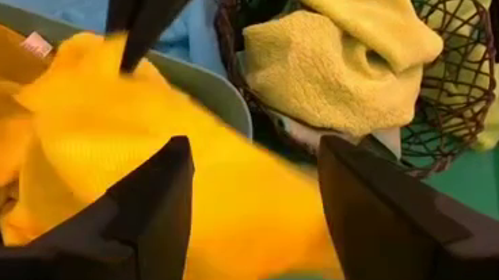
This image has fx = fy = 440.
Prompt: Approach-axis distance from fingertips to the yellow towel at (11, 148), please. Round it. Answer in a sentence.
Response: The axial distance from the jaws to the yellow towel at (11, 148) is 19 centimeters.

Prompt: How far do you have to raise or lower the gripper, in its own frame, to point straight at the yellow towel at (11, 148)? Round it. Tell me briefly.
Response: Shift 10 centimeters down.

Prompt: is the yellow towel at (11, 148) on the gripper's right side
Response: No.

